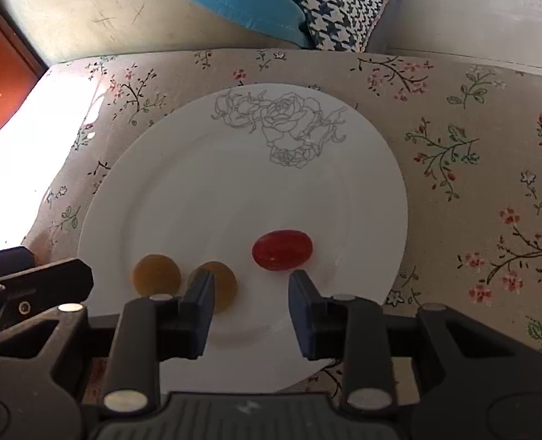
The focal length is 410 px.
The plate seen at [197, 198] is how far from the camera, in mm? The plate seen at [197, 198] sits about 259 millimeters away.
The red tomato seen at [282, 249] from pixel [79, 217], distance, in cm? approx 17.2 centimeters
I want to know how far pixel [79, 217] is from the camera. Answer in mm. 290 millimeters, roughly.
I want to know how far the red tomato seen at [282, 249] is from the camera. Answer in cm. About 20.7 centimeters from the camera.
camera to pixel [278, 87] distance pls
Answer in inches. Around 10.6 inches.
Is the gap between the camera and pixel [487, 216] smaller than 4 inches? No.
